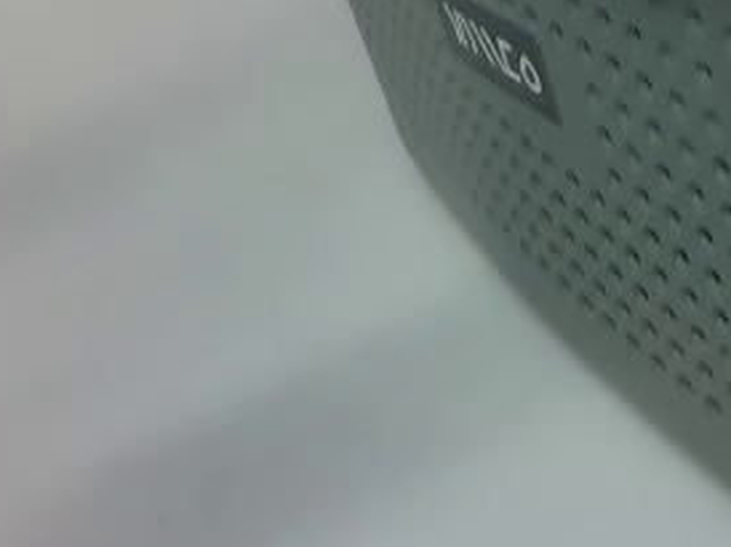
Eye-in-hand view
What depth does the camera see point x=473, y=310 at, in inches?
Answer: About 17.9 inches.
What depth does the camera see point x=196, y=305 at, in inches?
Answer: About 19.7 inches.
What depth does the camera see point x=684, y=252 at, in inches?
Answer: About 12.4 inches.
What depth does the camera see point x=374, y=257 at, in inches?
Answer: About 19.3 inches.
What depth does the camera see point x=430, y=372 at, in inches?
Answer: About 17.3 inches.
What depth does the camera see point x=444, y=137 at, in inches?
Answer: About 17.4 inches.
